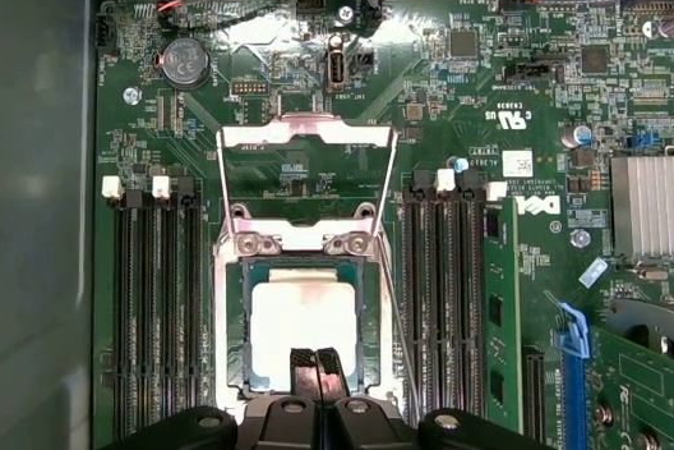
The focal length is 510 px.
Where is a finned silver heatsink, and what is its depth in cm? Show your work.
Location: (650, 184)
Opposite edges: (649, 157), (649, 257)
Size in pixels = 257 − 157 = 100 px
Real size ≈ 4.2 cm
Distance from the camera = focal length × real size / size in pixels = 510 × 4.2 / 100 = 21.4 cm
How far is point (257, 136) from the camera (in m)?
0.174
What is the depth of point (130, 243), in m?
0.220
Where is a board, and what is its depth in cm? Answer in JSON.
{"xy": [485, 88], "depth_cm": 22.4}
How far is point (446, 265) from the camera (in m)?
0.215
